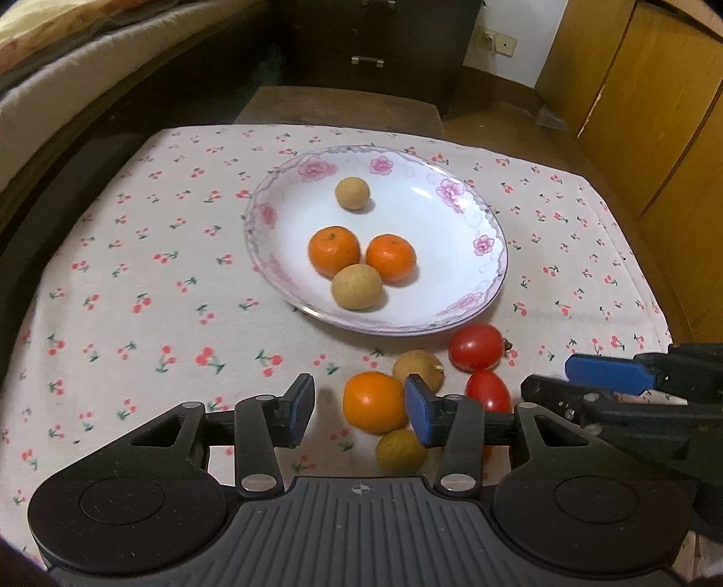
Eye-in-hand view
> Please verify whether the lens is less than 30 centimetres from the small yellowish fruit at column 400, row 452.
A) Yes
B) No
A
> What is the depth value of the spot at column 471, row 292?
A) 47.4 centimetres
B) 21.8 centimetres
B
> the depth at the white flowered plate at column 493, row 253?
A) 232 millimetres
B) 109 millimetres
A
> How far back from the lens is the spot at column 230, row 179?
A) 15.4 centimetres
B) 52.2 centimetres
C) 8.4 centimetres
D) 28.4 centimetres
D
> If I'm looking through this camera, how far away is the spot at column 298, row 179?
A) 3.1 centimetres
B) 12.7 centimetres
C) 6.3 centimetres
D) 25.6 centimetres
D
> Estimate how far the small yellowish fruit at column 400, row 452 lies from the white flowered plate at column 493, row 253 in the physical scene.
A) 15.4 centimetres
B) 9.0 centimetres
A
